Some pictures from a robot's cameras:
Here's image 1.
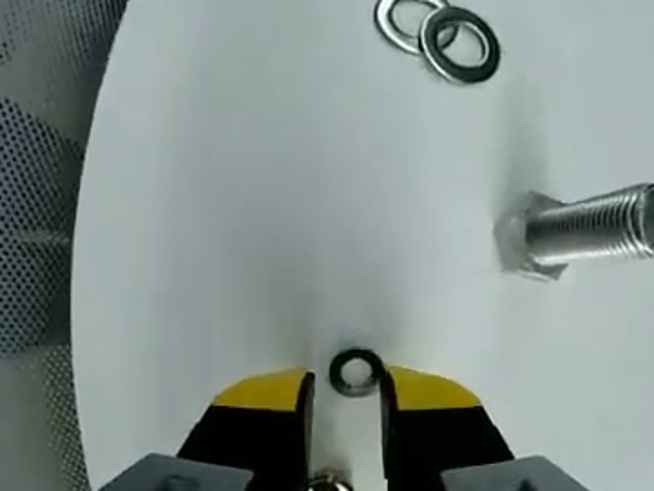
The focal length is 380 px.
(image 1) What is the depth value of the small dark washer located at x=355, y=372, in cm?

13.6

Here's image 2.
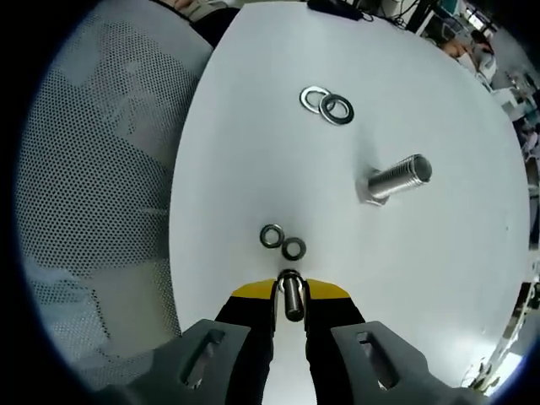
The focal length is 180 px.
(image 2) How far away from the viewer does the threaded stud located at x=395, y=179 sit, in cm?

10.0

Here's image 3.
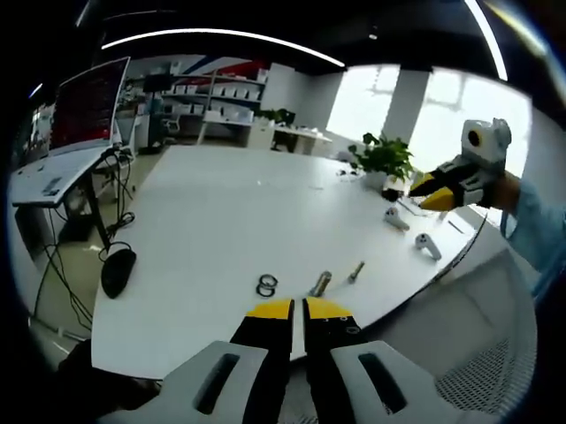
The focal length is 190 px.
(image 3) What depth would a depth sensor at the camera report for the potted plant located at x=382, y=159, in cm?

100.6

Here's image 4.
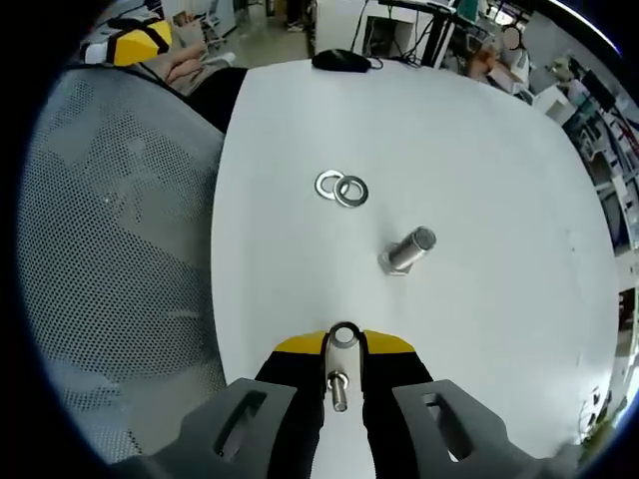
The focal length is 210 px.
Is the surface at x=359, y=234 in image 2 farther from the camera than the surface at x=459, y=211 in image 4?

Nope.

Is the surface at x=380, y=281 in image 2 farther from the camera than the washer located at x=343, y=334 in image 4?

Nope.

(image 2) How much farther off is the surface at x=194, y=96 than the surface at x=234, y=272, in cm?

2.1

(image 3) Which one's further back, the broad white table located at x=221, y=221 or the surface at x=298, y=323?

broad white table located at x=221, y=221

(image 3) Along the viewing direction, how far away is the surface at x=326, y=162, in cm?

136.8

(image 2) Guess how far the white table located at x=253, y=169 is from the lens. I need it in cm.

15.1

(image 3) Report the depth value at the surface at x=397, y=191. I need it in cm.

100.9

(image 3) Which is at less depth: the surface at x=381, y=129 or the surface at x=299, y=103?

surface at x=381, y=129

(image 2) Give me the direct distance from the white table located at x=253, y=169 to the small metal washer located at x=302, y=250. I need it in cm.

8.0

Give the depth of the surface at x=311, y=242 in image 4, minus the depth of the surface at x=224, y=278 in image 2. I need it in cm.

6.5

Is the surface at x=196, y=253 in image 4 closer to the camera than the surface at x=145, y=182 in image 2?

Nope.

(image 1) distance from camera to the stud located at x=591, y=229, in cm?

8.9

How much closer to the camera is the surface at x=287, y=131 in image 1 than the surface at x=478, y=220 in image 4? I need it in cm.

8.2

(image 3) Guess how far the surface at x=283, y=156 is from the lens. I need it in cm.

120.0

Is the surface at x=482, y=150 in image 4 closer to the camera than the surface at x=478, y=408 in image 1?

Nope.

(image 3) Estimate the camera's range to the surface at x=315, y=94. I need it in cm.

492.6

